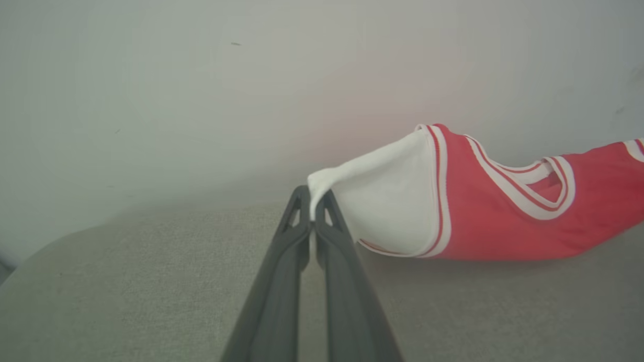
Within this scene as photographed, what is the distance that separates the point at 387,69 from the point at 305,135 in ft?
0.549

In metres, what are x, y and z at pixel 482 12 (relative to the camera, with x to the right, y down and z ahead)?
(0.231, -0.244, 0.355)

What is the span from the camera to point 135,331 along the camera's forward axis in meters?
0.218

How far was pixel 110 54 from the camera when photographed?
0.331 meters

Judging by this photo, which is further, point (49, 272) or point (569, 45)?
point (569, 45)

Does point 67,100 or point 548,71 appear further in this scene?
point 548,71

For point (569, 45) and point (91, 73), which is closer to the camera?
point (91, 73)

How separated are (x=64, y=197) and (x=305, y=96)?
1.606 ft

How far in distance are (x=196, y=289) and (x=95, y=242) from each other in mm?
176

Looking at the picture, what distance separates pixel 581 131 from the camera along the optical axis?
0.507 meters

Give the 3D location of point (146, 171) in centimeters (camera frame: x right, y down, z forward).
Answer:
(-31.2, -1.7, 44.6)

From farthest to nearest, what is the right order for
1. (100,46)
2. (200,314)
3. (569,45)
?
(569,45), (100,46), (200,314)

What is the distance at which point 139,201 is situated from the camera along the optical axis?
48.3cm

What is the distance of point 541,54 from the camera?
1.321 ft

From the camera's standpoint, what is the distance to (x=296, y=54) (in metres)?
0.362

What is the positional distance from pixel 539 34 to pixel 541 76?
3.00 inches

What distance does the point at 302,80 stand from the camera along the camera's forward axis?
38.5cm

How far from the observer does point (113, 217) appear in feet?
1.634

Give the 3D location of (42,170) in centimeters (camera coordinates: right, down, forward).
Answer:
(-48.9, -1.8, 42.0)

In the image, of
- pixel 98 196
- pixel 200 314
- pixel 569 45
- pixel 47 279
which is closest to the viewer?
pixel 200 314

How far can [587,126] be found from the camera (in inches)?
19.76

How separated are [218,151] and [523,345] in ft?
1.503

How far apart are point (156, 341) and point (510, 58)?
588 mm
